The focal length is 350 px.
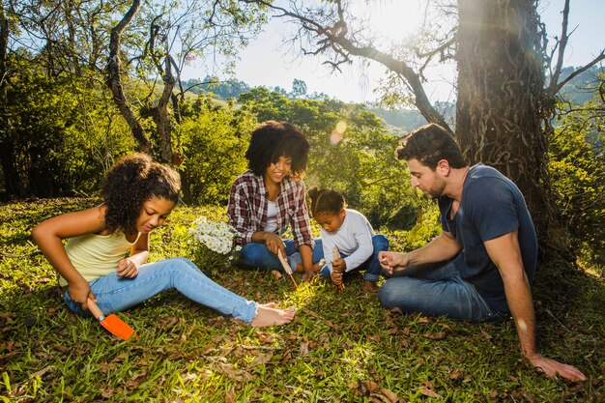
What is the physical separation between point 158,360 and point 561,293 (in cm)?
369

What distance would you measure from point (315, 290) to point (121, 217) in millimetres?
2013

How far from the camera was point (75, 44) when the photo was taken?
7.35 metres

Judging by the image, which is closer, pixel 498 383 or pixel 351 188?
pixel 498 383

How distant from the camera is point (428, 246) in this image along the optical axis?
3176 millimetres

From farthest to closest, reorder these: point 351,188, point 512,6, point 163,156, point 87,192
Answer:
point 351,188 > point 87,192 > point 163,156 > point 512,6

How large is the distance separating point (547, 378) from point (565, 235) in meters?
2.34

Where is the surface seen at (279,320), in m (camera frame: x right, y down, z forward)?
(-0.19, 0.98, 2.87)

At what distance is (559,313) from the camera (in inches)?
124

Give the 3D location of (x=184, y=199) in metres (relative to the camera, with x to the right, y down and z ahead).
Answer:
(-4.71, -0.08, 13.85)

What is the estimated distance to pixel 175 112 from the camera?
13.8m

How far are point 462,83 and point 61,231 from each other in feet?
13.6

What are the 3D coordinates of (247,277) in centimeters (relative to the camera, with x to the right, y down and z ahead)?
(-61, 85, 389)

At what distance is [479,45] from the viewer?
12.6 ft

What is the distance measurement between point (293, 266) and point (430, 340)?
1756 mm

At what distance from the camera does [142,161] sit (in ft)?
8.75

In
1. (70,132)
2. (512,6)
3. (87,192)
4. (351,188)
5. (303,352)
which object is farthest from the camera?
(351,188)

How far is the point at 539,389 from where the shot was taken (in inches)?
84.7

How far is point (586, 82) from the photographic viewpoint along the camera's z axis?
5.68 metres

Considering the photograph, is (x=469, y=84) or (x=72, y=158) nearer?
(x=469, y=84)

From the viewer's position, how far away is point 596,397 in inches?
81.2

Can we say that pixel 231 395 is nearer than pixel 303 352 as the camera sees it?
Yes

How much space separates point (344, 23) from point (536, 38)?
3409mm
